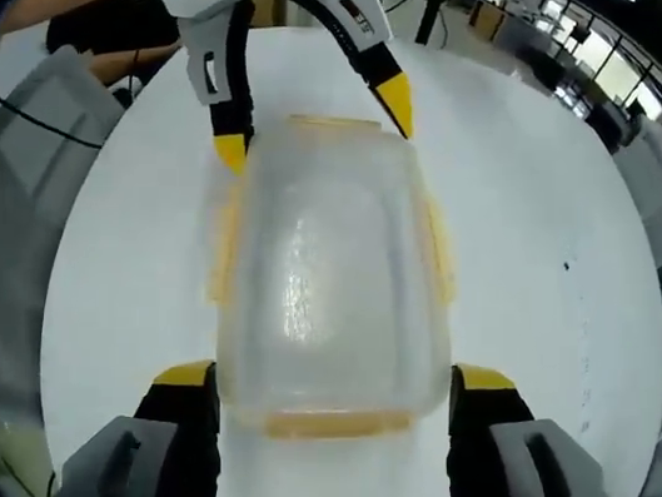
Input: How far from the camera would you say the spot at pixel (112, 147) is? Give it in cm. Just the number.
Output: 22.9
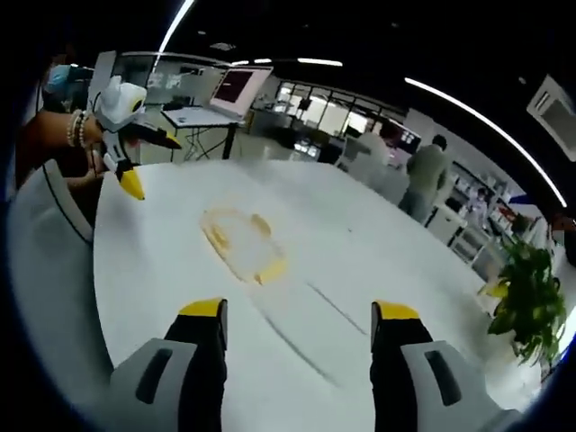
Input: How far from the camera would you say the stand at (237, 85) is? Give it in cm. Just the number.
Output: 63.5
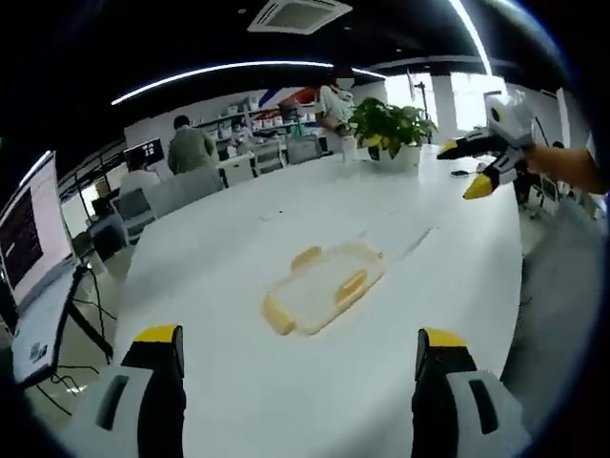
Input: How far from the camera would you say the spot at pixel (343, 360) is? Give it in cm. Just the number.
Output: 18.6
